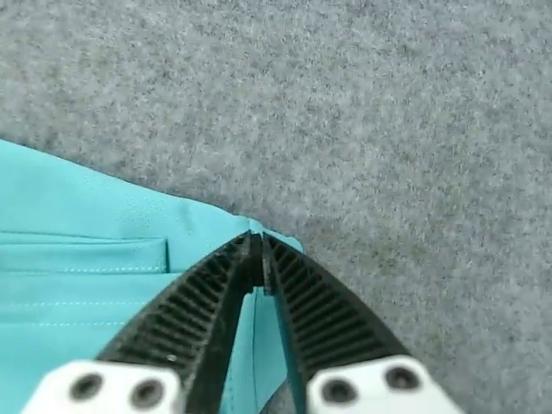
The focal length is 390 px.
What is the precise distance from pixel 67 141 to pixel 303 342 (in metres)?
0.133

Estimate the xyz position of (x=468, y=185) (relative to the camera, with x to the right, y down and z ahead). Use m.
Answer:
(0.098, -0.008, 0.194)

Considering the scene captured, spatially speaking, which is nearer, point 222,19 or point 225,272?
point 225,272

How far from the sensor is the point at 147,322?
0.303 ft

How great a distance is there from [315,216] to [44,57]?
0.137 metres

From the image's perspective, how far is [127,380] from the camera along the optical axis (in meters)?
0.075

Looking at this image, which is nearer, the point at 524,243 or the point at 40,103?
the point at 40,103

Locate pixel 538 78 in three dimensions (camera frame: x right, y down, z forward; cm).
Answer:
(14.6, -6.7, 21.4)

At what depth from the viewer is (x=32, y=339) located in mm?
147

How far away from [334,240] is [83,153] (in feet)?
0.375

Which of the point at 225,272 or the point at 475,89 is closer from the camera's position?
the point at 225,272

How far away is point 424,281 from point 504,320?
0.044 metres

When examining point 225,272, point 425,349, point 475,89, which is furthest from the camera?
point 475,89

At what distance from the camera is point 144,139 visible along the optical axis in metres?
0.170

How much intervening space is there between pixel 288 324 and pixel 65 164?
0.117m

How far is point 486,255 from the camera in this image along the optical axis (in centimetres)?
18.9

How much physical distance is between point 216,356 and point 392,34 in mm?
177

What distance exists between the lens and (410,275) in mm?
180

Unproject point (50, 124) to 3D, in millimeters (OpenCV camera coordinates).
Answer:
(-93, -32, 165)

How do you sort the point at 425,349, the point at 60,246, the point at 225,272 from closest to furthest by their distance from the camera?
the point at 225,272 < the point at 60,246 < the point at 425,349

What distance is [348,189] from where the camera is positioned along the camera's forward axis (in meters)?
0.181

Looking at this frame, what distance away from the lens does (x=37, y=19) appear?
173 mm

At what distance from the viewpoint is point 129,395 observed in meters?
0.072
